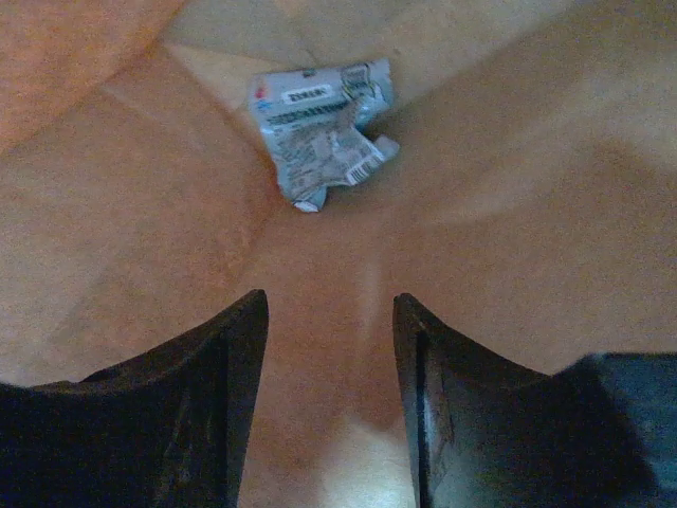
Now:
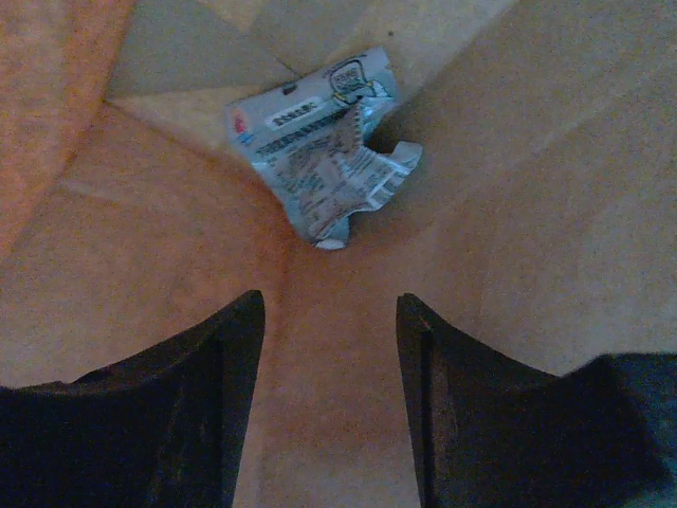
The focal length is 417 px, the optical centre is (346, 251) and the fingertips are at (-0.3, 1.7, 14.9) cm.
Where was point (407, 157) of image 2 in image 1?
[386, 148]
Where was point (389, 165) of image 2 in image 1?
[371, 149]
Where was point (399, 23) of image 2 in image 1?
[405, 46]
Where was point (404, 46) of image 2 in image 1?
[405, 63]
